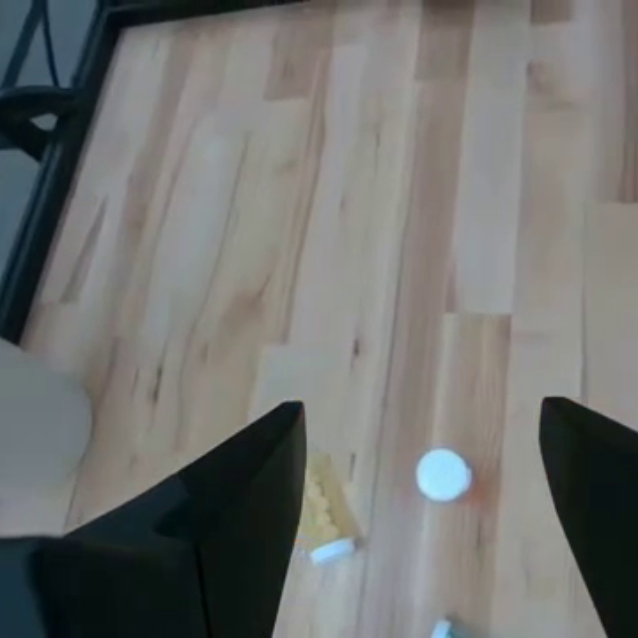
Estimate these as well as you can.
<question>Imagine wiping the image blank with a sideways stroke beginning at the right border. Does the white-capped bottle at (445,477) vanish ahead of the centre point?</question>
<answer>Yes</answer>
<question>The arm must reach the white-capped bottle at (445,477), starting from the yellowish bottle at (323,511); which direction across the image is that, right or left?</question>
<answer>Right</answer>
